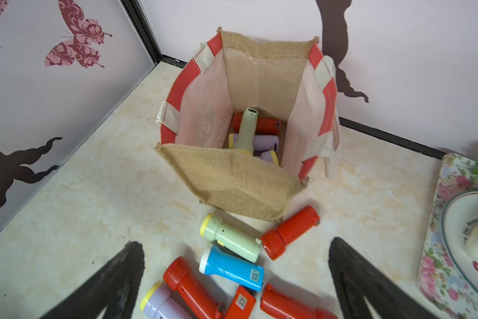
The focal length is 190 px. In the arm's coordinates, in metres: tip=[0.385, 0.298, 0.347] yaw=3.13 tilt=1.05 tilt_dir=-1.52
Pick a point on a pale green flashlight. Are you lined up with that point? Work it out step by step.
Pale green flashlight: pixel (217, 231)
Where the gripper would land if lowered vertically: (253, 271)
Error right in the image ≈ -0.069 m
Error up in the image ≈ 0.060 m
Image right, in the arm's axes = (cos(yaw), sin(yaw)) = (cos(3.13), sin(3.13)) = (-1.000, 0.012)
Image up, in the arm's axes = (-sin(yaw), cos(yaw)) = (-0.012, -1.000)
Move = error right × image right + error up × image up = -0.069 × (-1.000, 0.012) + 0.060 × (-0.012, -1.000) = (0.068, -0.061) m
Target = tip + move = (0.385, 0.298) + (0.068, -0.061) = (0.453, 0.237) m
Distance to move = √(0.068² + (-0.061)²) = 0.091 m
Lined up (within 0.02 m)? 0.091 ≥ 0.02, so no
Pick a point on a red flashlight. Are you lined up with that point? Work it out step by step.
Red flashlight: pixel (179, 277)
Where the gripper would land if lowered vertically: (253, 271)
Error right in the image ≈ -0.134 m
Error up in the image ≈ -0.012 m
Image right, in the arm's axes = (cos(yaw), sin(yaw)) = (cos(3.13), sin(3.13)) = (-1.000, 0.012)
Image up, in the arm's axes = (-sin(yaw), cos(yaw)) = (-0.012, -1.000)
Move = error right × image right + error up × image up = -0.134 × (-1.000, 0.012) + (-0.012) × (-0.012, -1.000) = (0.134, 0.010) m
Target = tip + move = (0.385, 0.298) + (0.134, 0.010) = (0.519, 0.308) m
Distance to move = √(0.134² + 0.010²) = 0.134 m
Lined up (within 0.02 m)? 0.134 ≥ 0.02, so no
